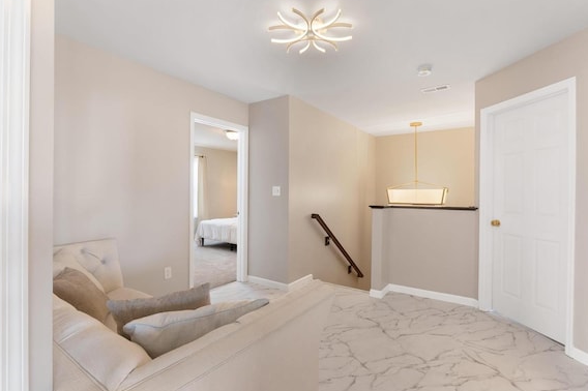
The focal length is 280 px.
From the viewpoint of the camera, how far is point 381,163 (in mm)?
6246

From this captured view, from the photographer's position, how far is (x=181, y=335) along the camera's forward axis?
3.14 ft

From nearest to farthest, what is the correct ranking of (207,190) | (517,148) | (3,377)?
(3,377), (517,148), (207,190)

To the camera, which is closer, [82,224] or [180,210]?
[82,224]

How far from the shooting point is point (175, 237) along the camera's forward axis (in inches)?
121

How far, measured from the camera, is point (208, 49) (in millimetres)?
2419

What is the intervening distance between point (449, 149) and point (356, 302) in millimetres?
3936

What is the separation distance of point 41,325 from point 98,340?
298 millimetres

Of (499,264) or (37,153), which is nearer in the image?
(37,153)

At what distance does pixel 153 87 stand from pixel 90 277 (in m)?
1.87

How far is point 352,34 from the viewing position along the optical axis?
2177mm

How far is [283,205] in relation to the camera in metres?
3.57

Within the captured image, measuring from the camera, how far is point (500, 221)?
2.78 m

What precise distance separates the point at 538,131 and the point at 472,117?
2.31 metres

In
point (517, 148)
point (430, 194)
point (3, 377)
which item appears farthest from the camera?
point (430, 194)

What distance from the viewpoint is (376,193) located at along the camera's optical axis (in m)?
6.29

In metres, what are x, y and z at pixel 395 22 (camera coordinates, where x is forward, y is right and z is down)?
(1.99, 0.74, -1.25)

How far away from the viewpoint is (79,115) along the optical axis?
91.7 inches

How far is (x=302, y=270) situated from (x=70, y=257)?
2481 mm

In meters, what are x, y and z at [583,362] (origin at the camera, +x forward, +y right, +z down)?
(1.96, 2.04, 1.18)

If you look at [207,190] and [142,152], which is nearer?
[142,152]

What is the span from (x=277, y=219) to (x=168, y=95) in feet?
6.10

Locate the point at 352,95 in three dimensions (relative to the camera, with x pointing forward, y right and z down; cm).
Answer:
(360, 76, -129)
